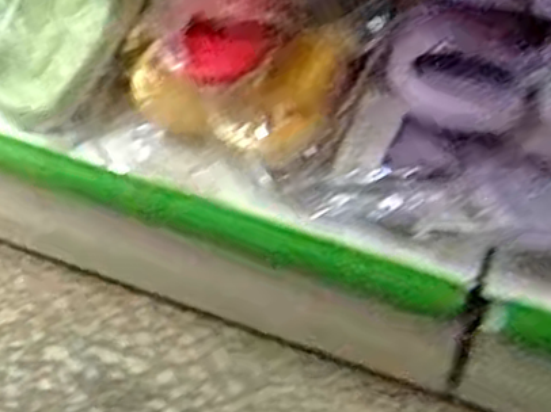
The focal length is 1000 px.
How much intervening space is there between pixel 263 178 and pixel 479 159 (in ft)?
0.534

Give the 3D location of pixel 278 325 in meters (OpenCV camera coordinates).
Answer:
(0.003, 0.106, 0.874)

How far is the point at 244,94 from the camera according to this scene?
0.746 metres

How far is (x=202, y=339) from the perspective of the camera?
891mm

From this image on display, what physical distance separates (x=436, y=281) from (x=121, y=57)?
30.6 cm

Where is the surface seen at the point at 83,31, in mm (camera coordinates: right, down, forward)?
(-153, -139, 795)

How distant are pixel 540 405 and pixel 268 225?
0.851 feet

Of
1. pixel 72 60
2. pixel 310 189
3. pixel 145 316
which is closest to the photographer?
pixel 310 189

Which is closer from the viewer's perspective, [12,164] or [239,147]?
[239,147]

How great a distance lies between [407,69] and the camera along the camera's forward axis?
769 mm

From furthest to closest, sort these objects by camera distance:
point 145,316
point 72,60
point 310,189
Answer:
point 145,316
point 72,60
point 310,189

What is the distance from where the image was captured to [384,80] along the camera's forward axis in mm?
790

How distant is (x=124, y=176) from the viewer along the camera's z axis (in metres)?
0.792

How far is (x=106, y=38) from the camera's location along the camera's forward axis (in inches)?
31.04

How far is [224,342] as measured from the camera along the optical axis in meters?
0.888

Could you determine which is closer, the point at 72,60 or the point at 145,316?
the point at 72,60

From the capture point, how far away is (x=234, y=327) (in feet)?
2.927

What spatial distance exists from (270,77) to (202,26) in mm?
65

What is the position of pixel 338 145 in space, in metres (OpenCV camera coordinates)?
(0.048, -0.046, 0.757)

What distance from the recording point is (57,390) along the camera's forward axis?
32.73 inches

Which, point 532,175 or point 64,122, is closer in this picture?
point 532,175

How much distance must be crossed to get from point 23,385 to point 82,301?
0.096 m

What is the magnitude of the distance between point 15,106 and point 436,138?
0.341 metres
